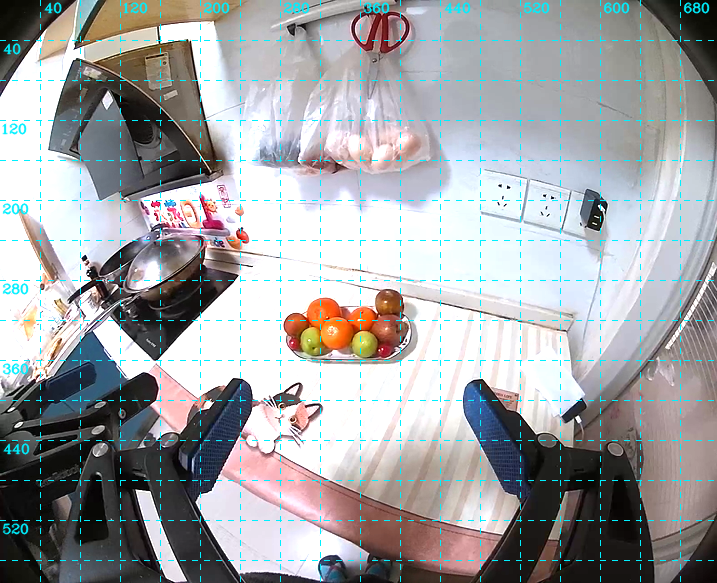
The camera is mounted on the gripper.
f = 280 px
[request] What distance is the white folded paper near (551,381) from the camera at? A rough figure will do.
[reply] Roughly 44 cm from the viewpoint.
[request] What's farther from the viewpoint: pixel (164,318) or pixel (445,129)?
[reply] Pixel (164,318) lies farther out.
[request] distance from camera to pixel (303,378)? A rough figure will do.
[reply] The camera is 55 cm from pixel (303,378).
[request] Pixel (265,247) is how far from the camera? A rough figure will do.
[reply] I'd say 84 cm.
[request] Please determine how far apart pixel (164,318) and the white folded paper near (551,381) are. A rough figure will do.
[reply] Approximately 107 cm.
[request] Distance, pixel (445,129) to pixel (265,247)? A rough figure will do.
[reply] About 63 cm apart.
